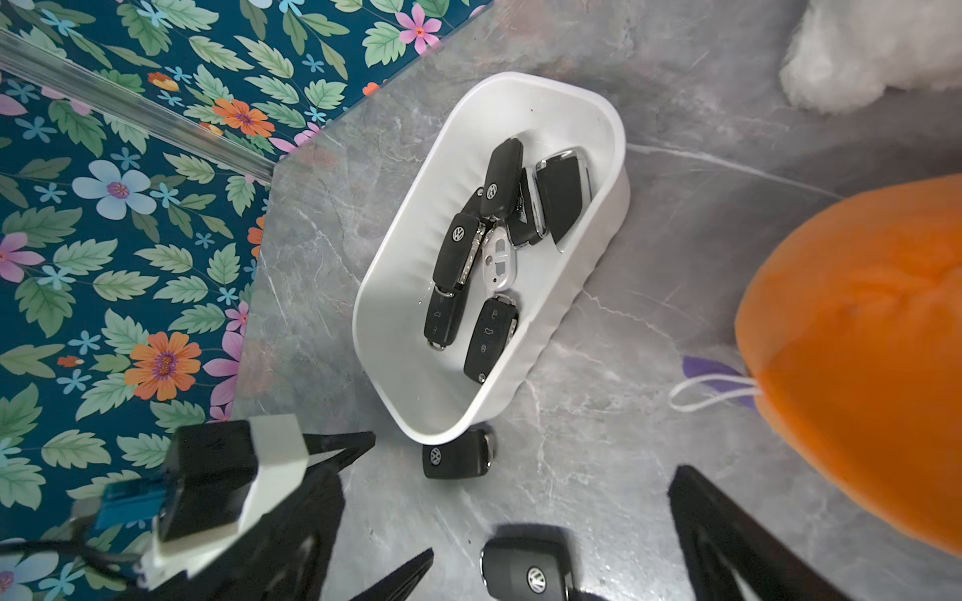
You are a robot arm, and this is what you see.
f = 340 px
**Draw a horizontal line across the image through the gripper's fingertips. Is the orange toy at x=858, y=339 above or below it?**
Above.

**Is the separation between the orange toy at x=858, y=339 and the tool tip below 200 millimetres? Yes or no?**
Yes.

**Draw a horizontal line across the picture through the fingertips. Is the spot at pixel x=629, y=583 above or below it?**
Below.

